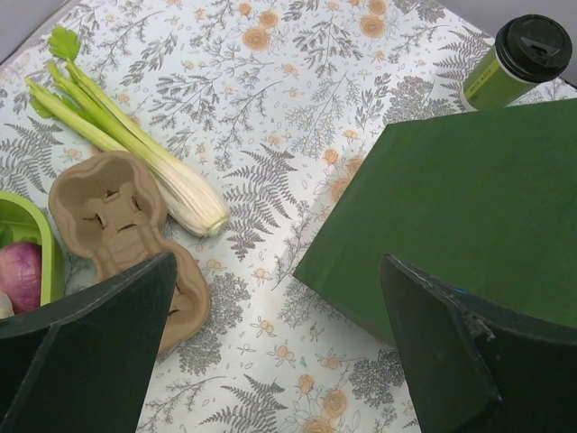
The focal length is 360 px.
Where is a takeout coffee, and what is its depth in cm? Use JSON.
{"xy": [518, 59], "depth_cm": 41.0}
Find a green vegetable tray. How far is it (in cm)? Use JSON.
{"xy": [53, 262], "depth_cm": 33.6}
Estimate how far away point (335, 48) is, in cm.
52.5
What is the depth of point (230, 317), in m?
0.413
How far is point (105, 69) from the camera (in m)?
0.477
